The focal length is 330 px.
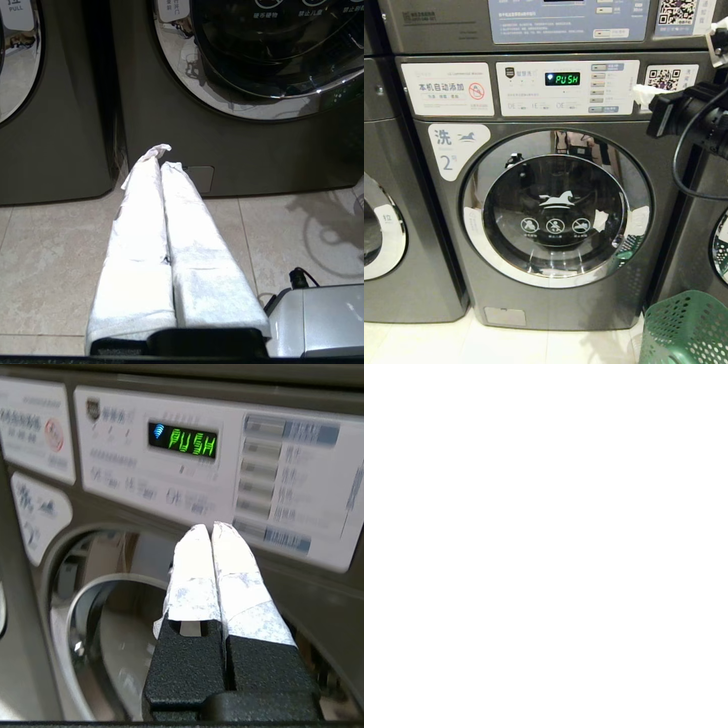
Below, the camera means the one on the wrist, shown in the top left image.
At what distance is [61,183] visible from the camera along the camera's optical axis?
885 millimetres

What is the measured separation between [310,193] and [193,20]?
26.07 inches

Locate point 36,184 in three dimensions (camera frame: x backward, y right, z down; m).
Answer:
(-0.867, -0.404, 0.008)

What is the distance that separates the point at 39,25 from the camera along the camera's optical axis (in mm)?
547

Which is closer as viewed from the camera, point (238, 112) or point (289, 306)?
point (289, 306)

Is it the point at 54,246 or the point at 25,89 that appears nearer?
the point at 25,89

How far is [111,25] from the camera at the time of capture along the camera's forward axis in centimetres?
59.0

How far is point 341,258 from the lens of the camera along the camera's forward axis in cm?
91.1

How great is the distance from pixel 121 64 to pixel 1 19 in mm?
230

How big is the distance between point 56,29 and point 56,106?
173 millimetres

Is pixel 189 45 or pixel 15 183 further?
pixel 15 183

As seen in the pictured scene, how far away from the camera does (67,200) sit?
96.8 centimetres

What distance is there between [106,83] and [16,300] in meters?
0.583

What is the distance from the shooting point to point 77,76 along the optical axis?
653 mm

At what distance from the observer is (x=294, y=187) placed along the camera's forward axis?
1010 millimetres

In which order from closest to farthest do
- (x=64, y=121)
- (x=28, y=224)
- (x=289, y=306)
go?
(x=289, y=306) < (x=64, y=121) < (x=28, y=224)

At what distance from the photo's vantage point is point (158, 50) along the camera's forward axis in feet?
2.046

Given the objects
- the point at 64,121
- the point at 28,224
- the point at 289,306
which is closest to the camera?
the point at 289,306

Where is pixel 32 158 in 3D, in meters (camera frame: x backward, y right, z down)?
(-0.790, -0.380, -0.059)

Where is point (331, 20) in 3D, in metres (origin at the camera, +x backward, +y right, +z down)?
(-0.644, 0.265, -0.292)

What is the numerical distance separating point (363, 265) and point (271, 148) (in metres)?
0.376

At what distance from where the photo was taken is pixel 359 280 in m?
0.875

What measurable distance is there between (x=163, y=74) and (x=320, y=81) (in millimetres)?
324
